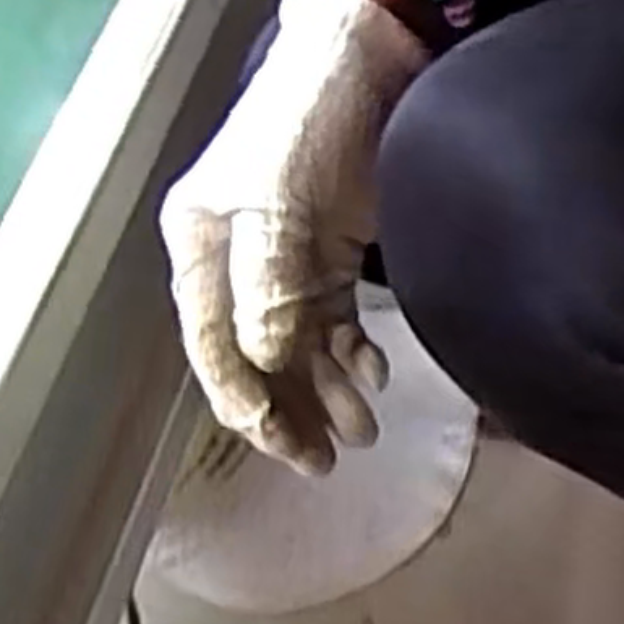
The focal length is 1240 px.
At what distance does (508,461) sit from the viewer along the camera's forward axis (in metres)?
0.795

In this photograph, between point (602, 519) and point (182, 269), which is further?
point (602, 519)

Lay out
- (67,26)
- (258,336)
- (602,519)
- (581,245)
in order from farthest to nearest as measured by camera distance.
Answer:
(602,519)
(67,26)
(258,336)
(581,245)

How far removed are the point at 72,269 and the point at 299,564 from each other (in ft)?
1.200

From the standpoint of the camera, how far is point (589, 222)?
0.305m

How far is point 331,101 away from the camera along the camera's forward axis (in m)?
0.382

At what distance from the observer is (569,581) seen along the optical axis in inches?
29.14

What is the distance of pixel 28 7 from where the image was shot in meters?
0.627

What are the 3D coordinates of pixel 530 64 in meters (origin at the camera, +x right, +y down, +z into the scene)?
(0.057, -0.064, 0.323)

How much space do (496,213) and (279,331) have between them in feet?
0.291

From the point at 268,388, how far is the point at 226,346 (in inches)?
0.74

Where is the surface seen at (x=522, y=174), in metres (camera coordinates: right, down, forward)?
(0.053, -0.035, 0.312)

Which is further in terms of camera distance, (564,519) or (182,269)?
(564,519)

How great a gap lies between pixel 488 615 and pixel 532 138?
487 millimetres

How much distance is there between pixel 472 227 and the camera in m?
0.314

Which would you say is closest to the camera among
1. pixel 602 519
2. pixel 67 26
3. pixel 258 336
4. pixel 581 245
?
pixel 581 245

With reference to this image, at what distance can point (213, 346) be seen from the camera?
15.52 inches

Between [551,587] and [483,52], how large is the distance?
1.601 ft

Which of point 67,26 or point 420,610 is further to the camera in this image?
point 420,610

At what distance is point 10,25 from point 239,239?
0.975 ft

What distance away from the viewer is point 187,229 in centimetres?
40.7

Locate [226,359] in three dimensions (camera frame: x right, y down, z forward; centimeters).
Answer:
(-2.7, 1.5, 39.3)

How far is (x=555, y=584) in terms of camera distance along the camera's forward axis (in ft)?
2.435
